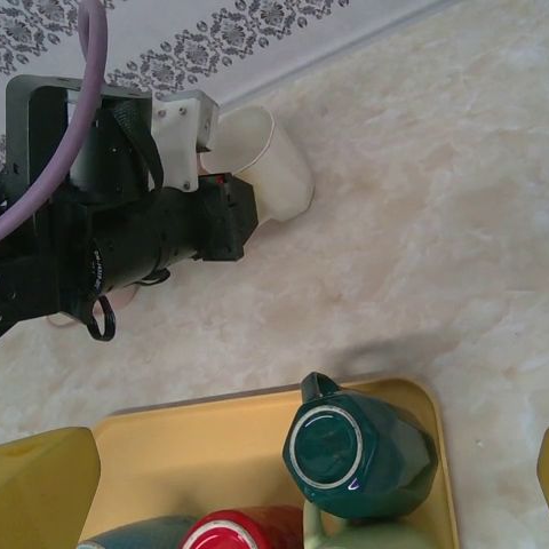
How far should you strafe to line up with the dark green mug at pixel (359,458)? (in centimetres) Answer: right: 2.4 cm
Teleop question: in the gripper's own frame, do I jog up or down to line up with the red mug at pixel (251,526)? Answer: down
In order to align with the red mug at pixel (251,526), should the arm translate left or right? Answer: left
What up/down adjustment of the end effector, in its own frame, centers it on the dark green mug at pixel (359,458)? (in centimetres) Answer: down: 12.7 cm
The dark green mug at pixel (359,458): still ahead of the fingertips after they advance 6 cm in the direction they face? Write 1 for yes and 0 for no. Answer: 1
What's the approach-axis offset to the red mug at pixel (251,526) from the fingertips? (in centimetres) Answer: 12.4 cm
